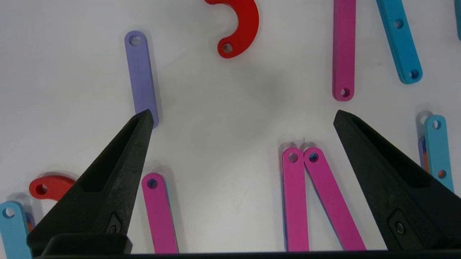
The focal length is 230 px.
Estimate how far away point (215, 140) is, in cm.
22.0
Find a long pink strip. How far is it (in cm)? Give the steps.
Pixel: (296, 236)
Opposite edges: (283, 200), (305, 199)
Size in the image = √((305 - 283)² + (200 - 199)²) = 22 px
Physical size ≈ 2.1 cm
Depth = focal length × physical size / size in the image = 230 × 2.1 / 22 = 22.0 cm
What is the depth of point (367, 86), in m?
0.228
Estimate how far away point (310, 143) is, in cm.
22.7
